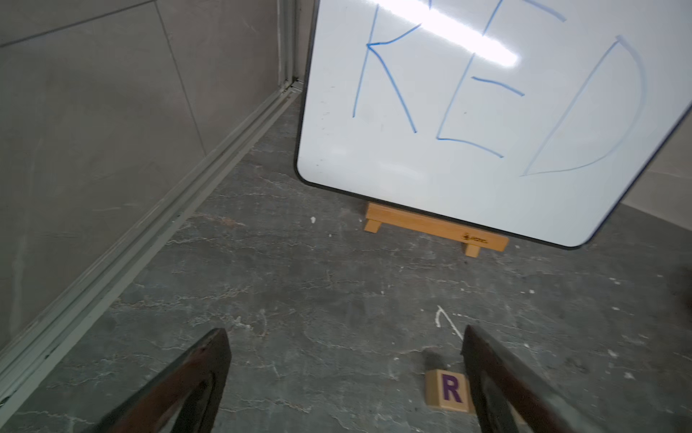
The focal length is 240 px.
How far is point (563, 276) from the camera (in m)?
0.373
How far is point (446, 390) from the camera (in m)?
0.236
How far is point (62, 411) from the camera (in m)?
0.205
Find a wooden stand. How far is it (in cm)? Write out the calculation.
Position in the image: (477, 238)
Opposite edges: (366, 216), (503, 249)
Apparent size = √((503 - 366)² + (249 - 216)²) = 141 px
Actual size ≈ 18.8 cm
Depth = focal length · actual size / apparent size = 240 · 18.8 / 141 = 32.0 cm
